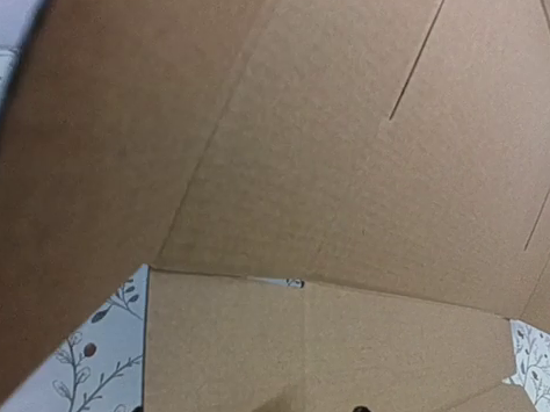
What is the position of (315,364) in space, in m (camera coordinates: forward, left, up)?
(0.124, -0.014, -0.053)

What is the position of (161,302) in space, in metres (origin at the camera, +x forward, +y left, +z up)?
(0.091, 0.027, -0.023)

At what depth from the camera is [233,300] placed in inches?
4.19

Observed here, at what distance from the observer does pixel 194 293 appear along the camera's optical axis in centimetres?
9.8

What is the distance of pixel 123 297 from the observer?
0.653 ft

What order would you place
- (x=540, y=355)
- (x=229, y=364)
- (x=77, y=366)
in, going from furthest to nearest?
(x=540, y=355), (x=77, y=366), (x=229, y=364)

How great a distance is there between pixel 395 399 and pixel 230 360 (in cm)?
10.0

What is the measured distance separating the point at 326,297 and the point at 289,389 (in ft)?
0.121

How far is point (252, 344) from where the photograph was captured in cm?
10.6

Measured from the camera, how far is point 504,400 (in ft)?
0.849

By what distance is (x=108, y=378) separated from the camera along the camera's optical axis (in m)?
0.160

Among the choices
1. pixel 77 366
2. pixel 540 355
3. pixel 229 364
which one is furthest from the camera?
pixel 540 355

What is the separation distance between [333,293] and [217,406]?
0.209 feet

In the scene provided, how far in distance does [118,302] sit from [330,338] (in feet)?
0.394

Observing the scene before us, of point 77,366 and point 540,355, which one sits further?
point 540,355

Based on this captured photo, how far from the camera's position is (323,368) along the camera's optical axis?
4.99 inches

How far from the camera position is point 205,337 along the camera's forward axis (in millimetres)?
96

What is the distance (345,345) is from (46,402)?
0.422 feet

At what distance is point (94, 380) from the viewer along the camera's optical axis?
15.6cm

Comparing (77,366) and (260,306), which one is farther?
(77,366)

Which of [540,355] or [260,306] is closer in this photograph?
[260,306]

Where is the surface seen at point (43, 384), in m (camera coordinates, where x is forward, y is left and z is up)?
(0.141, 0.102, -0.078)

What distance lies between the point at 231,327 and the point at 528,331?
439mm
